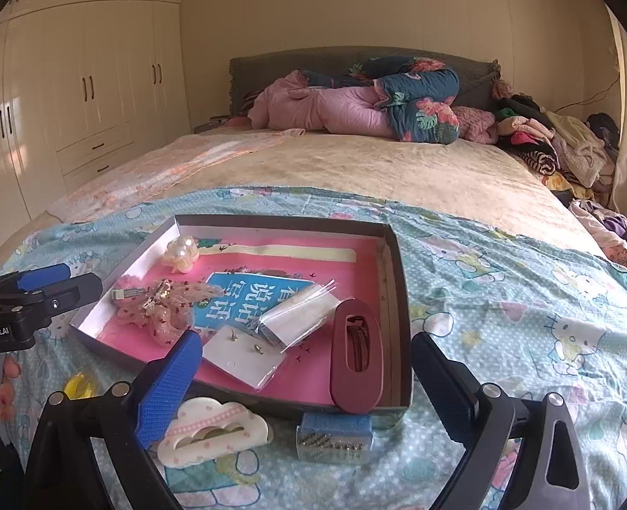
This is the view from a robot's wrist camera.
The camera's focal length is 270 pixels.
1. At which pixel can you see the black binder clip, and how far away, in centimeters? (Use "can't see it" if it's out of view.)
can't see it
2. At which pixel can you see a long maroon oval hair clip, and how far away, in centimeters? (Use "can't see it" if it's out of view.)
<355, 358>, 15.2 centimeters
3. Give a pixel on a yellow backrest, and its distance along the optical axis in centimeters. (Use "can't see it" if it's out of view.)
can't see it
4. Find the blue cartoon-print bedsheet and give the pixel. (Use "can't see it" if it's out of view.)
<523, 324>
